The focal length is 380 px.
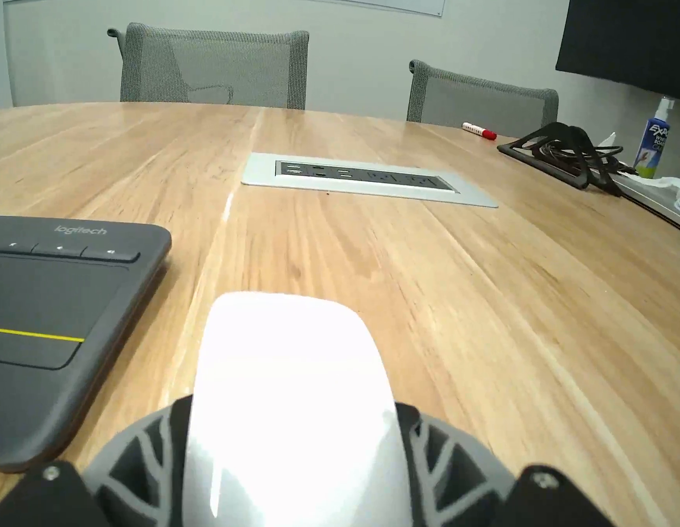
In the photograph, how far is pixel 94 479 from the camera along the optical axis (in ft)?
0.21

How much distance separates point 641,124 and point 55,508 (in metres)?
1.38

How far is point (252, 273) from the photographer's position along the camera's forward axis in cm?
20.1

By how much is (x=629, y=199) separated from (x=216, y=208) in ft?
1.99

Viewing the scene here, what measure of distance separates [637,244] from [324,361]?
1.272 ft

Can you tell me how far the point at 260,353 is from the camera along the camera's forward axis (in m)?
0.11

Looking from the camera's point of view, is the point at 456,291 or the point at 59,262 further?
the point at 456,291

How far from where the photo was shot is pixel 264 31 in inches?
89.61

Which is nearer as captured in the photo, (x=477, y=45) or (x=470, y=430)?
(x=470, y=430)

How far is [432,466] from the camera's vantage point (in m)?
0.09

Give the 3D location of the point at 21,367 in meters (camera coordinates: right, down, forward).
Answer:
(-0.102, 0.032, 0.101)

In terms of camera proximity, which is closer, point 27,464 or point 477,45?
point 27,464

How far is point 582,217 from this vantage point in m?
0.40

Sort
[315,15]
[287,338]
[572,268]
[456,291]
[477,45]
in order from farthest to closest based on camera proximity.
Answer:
1. [315,15]
2. [477,45]
3. [572,268]
4. [456,291]
5. [287,338]

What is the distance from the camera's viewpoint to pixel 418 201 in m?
0.36

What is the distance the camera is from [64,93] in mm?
2227

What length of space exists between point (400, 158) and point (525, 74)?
56.08 inches

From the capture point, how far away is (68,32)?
2.07 metres

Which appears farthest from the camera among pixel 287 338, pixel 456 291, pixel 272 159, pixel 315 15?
pixel 315 15

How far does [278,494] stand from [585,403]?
135mm

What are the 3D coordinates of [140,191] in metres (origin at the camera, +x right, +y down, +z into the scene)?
(-0.158, -0.060, 0.289)

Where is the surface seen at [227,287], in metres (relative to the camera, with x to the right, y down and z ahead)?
(-0.056, 0.011, 0.185)
